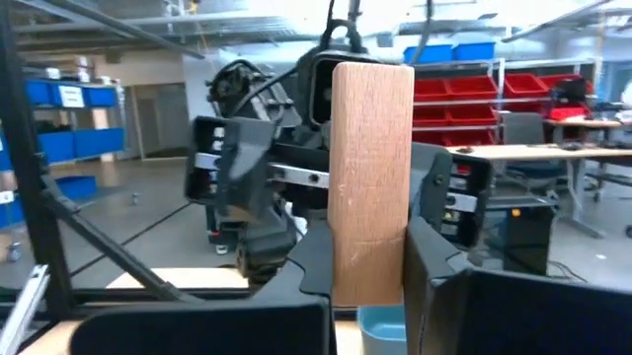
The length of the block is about 7 cm.
